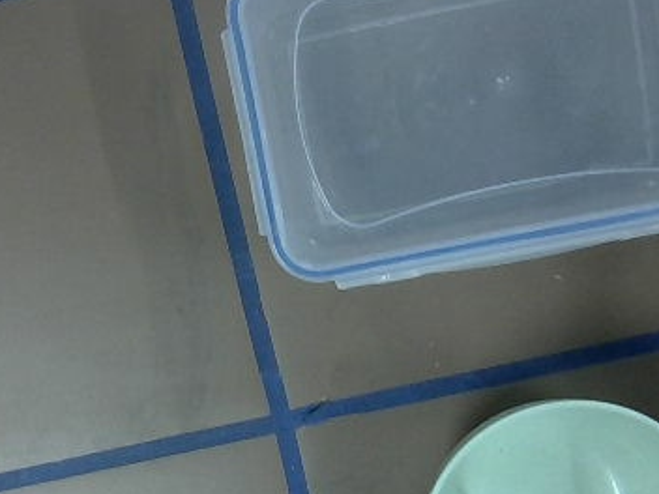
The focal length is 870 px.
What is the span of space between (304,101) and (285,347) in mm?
132

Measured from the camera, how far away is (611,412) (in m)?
0.395

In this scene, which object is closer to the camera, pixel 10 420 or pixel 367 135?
pixel 367 135

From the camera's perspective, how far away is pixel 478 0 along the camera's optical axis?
1.305 feet

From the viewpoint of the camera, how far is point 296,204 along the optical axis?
1.176ft

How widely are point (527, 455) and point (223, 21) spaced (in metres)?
0.261

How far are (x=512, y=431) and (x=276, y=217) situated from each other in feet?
0.566

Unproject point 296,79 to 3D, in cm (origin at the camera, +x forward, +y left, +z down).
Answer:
(36.4, 1.4, -6.8)

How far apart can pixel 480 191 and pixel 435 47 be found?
2.65 inches

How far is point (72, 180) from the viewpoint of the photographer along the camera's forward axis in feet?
1.412

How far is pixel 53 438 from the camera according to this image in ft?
1.434

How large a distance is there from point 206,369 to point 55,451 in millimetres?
91

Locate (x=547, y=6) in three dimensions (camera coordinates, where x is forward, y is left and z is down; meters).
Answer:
(0.401, -0.096, -0.105)

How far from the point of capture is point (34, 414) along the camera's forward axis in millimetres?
436

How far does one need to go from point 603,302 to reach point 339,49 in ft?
0.598

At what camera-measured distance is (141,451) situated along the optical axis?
1.438 feet

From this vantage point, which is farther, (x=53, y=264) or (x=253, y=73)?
(x=53, y=264)

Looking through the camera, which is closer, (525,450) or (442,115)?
(442,115)

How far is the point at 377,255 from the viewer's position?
0.362 meters

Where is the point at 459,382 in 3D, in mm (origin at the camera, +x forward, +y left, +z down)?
(440, -66, 69)

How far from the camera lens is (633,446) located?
0.415m
